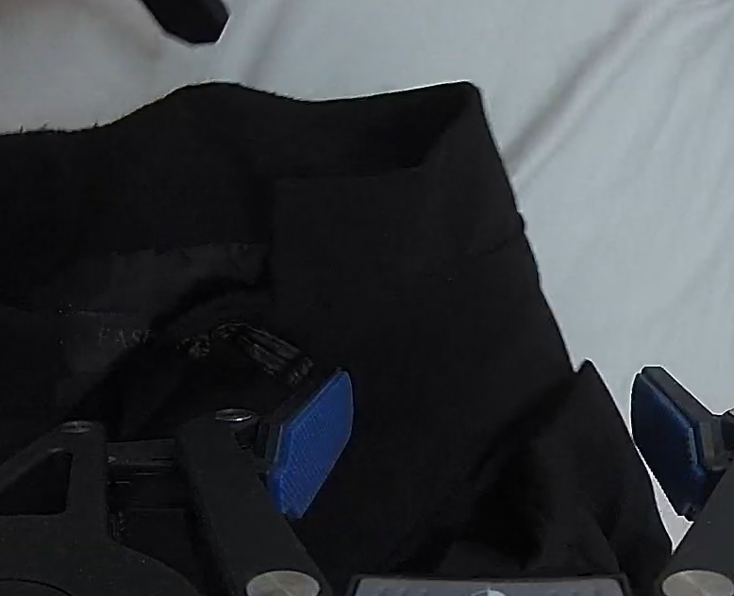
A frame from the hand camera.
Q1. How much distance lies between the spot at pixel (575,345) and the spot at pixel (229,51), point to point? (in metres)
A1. 0.174 meters.

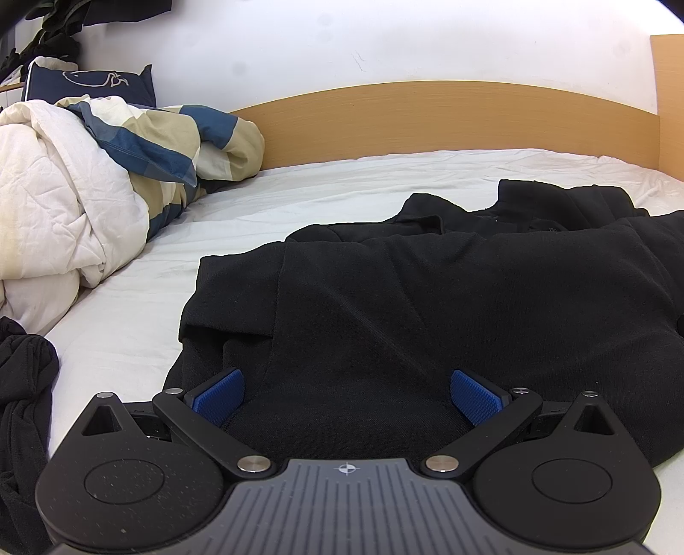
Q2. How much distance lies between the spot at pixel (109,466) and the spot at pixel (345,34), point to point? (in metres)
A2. 1.041 meters.

